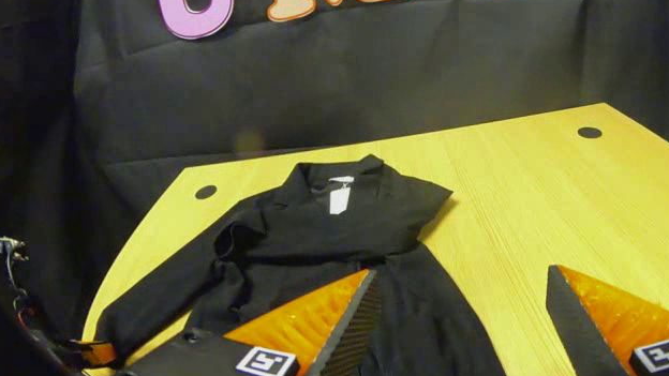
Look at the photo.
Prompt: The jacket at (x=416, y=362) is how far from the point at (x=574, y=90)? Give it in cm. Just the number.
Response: 77

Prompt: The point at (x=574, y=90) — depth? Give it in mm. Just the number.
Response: 661

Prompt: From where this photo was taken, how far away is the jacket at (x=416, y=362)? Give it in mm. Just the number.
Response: 280

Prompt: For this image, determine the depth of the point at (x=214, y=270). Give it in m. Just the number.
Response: 0.46

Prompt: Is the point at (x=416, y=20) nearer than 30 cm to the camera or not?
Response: No

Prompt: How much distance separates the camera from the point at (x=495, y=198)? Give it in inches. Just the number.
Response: 19

